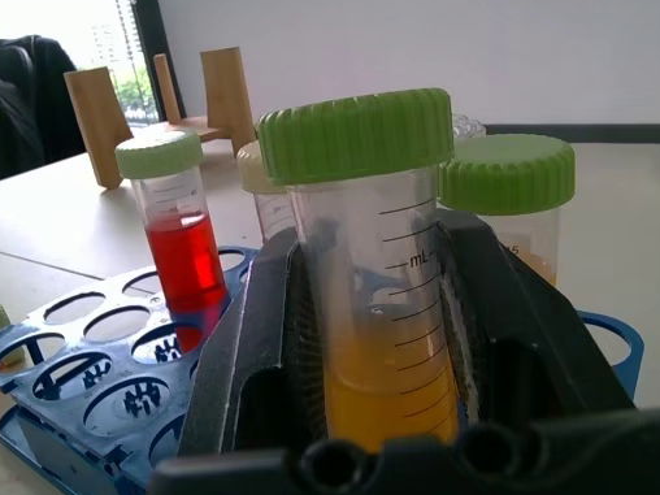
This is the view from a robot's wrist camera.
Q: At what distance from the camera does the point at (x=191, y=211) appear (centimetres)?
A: 21.6 centimeters.
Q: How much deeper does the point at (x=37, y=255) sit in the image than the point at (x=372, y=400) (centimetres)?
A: 35.8 centimeters.
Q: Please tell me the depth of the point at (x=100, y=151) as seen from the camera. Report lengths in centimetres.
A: 60.2 centimeters.
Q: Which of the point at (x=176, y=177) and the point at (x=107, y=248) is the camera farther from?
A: The point at (x=107, y=248).
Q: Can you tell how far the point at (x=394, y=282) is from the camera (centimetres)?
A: 9.0 centimeters.
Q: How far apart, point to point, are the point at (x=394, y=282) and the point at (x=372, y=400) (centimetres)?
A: 2.4 centimeters.
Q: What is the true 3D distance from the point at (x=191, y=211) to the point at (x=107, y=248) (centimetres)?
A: 27.6 centimeters.
